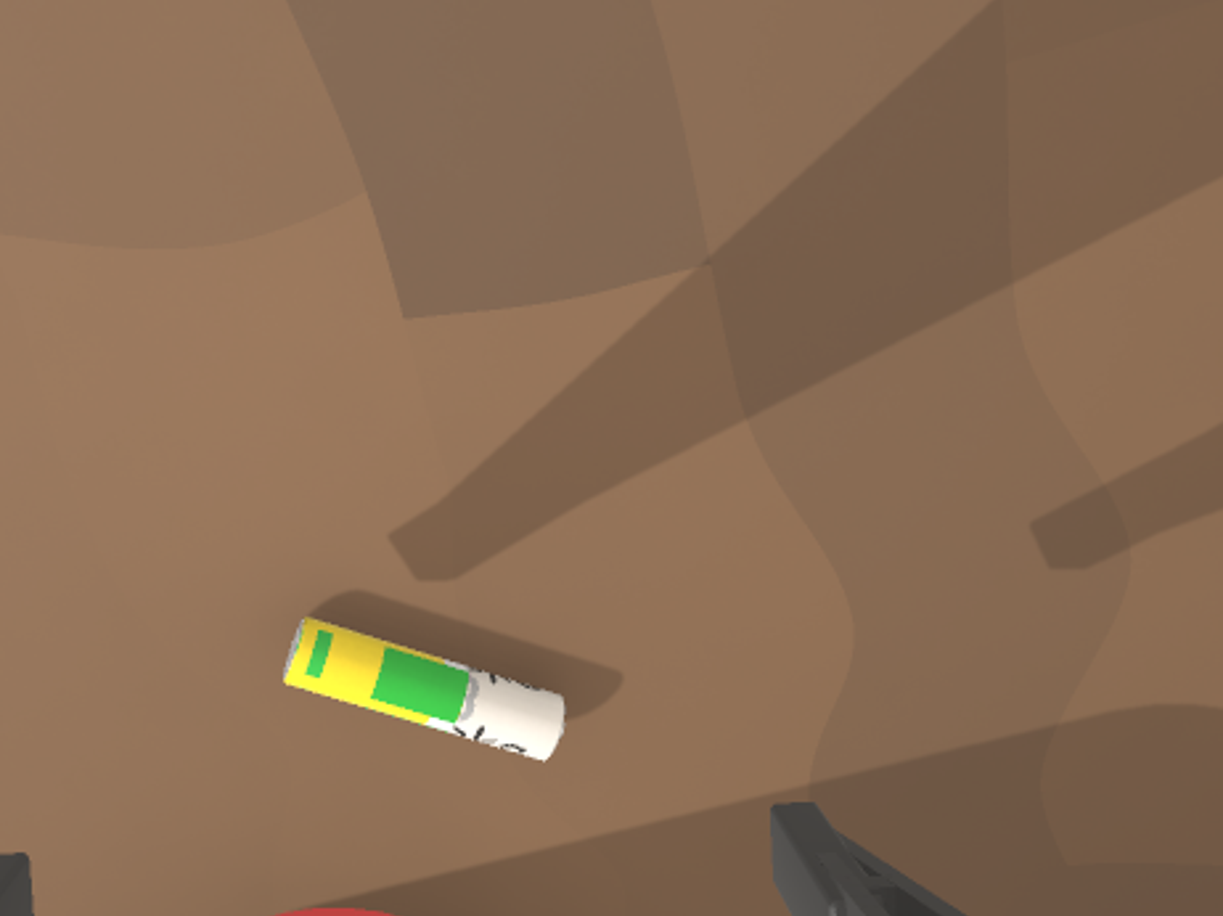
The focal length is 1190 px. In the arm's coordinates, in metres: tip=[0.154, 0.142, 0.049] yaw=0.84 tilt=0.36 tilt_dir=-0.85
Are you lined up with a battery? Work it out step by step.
Battery: at (424, 689)
Spot straight below the gripper: (417, 687)
Gap right in the picture ≈ 0.001 m
Gap up in the picture ≈ 0.000 m
Picture right, in the arm's axes = (cos(yaw), sin(yaw)) = (cos(0.84), sin(0.84)) = (0.667, 0.745)
Picture up, in the arm's axes = (-sin(yaw), cos(yaw)) = (-0.745, 0.667)
Move = gap right × picture right + gap up × picture up = 0.001 × (0.667, 0.745) + 0.000 × (-0.745, 0.667) = (0.001, 0.001) m
Target = tip + move = (0.154, 0.142) + (0.001, 0.001) = (0.155, 0.143) m
Length of the move = √(0.001² + 0.001²) = 0.001 m
Lined up (within 0.02 m)? 0.001 < 0.02, so yes
